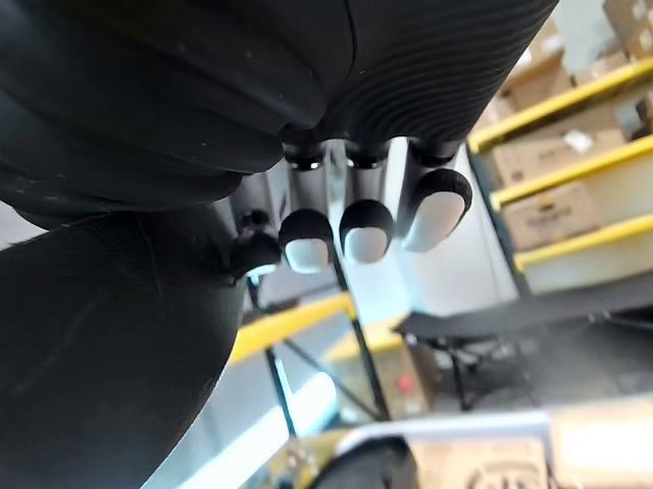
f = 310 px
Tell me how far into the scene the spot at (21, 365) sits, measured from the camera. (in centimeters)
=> 6.2 cm.
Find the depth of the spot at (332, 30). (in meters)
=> 0.051 m.
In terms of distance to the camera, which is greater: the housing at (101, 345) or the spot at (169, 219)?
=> The spot at (169, 219).
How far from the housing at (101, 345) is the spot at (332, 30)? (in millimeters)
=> 80 mm.
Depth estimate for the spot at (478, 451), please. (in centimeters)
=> 33.5 cm.
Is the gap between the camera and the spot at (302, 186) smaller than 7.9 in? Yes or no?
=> Yes.
